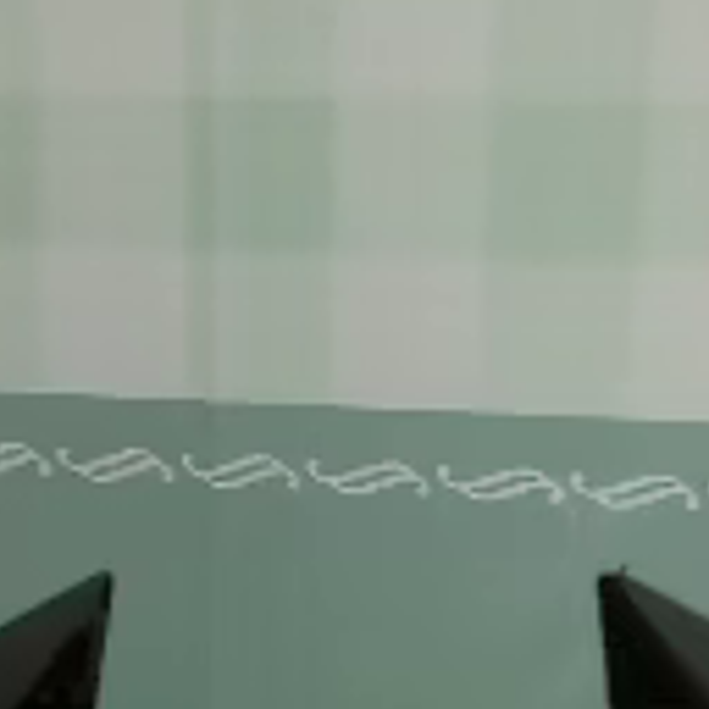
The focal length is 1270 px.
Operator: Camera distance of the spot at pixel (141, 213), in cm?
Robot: Its depth is about 36 centimeters.
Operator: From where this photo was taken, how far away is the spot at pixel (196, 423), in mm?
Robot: Roughly 364 millimeters from the viewpoint.
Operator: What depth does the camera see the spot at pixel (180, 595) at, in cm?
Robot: Close to 37 centimeters.
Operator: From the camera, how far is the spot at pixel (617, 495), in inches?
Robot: That's 14 inches.
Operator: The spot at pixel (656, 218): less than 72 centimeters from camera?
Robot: Yes.
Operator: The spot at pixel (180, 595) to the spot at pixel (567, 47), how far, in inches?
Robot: Around 7 inches, point to point.
